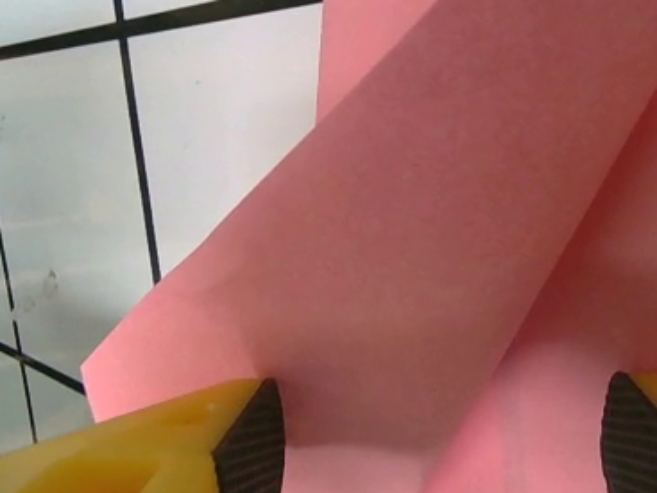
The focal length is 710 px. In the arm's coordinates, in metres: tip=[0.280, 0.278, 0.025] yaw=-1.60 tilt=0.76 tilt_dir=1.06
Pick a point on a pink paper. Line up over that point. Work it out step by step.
Pink paper: pixel (373, 278)
Going straight down, the gripper lands at: (477, 393)
Offset right in the picture ≈ -0.010 m
Offset up in the picture ≈ 0.017 m
Picture right, in the arm's axes = (cos(yaw), sin(yaw)) = (cos(-1.60), sin(-1.60)) = (-0.029, -1.000)
Picture up, in the arm's axes = (-sin(yaw), cos(yaw)) = (1.000, -0.029)
Move = offset right × picture right + offset up × picture up = -0.010 × (-0.029, -1.000) + 0.017 × (1.000, -0.029) = (0.017, 0.010) m
New position = tip + move = (0.280, 0.278) + (0.017, 0.010) = (0.297, 0.288) m
Distance to move = √(0.017² + 0.010²) = 0.01972 m
Already lined up (within 0.02 m)? 0.01972 < 0.02, so yes
